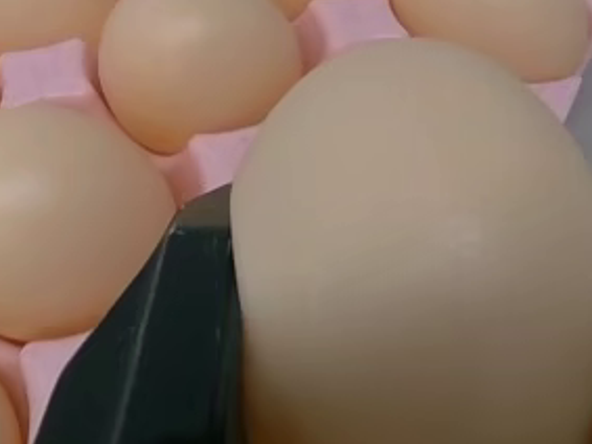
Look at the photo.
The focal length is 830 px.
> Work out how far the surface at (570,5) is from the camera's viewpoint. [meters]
0.170 m.
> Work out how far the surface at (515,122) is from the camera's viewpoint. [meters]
0.074 m.
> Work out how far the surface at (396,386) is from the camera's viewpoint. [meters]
0.067 m.
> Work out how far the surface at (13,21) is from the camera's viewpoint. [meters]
0.162 m.
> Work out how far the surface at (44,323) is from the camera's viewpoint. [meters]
0.124 m.
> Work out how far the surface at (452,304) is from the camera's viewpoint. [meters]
0.066 m.
